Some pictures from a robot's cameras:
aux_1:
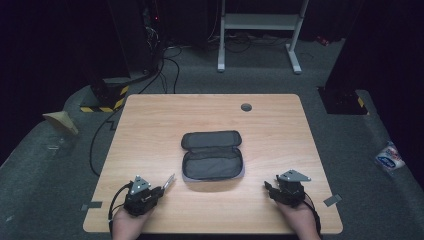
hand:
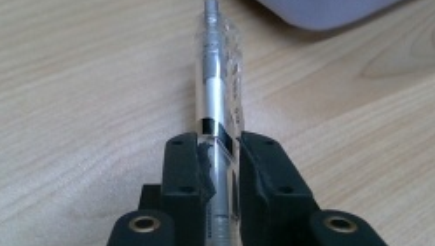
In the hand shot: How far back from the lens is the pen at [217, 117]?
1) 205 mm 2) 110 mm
2

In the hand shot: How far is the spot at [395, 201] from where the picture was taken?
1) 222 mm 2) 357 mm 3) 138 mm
3

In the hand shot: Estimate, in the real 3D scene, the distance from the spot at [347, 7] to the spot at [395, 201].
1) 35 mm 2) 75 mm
2

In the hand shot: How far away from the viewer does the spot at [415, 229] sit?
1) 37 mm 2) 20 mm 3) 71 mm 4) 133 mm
4

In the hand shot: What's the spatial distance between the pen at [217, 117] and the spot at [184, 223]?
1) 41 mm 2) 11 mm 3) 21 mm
1

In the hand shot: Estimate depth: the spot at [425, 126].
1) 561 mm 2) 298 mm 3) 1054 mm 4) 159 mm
4

